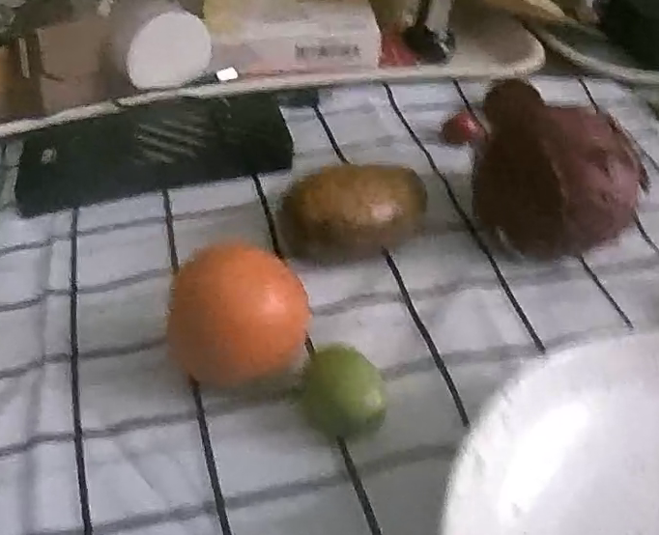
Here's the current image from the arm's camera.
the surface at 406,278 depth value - 31.5 centimeters
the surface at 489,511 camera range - 20.8 centimeters
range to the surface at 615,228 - 30.1 centimeters
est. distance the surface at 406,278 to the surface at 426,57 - 22.7 centimeters
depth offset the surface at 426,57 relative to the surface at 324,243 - 17.7 centimeters
